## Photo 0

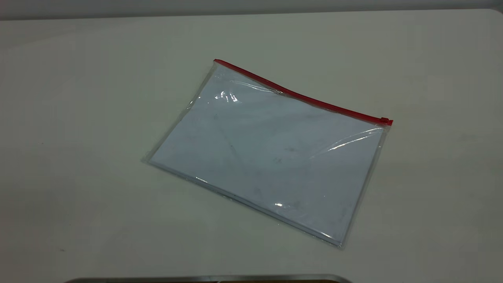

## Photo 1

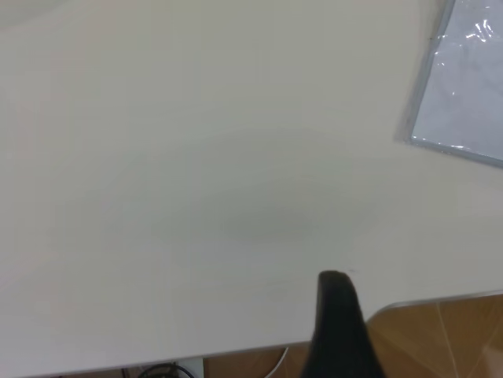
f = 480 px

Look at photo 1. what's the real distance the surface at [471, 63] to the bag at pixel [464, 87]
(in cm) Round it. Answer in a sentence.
They're about 4 centimetres apart.

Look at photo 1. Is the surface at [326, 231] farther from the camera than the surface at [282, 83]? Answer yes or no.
no

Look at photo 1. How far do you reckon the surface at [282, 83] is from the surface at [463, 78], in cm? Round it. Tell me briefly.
Somewhere around 21 centimetres.

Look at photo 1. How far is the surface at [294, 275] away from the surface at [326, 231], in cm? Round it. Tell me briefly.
Roughly 6 centimetres.

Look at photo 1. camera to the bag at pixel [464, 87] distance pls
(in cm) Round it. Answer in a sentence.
The depth is 55 centimetres.

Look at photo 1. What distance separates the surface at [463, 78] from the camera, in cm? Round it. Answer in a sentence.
It's about 56 centimetres away.

